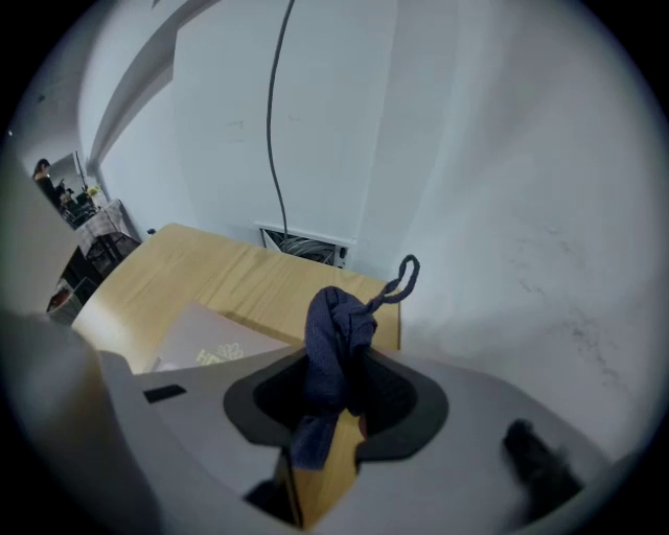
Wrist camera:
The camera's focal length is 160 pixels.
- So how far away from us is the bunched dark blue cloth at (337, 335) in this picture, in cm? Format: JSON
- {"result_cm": 10.0}
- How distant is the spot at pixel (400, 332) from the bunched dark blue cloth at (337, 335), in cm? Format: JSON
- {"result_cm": 15.2}
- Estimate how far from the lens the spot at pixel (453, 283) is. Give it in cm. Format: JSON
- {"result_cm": 14.8}
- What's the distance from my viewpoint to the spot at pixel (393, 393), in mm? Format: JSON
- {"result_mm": 61}
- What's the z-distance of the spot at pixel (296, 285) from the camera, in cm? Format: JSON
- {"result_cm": 23.9}
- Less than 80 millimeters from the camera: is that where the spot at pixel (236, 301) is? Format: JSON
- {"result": false}
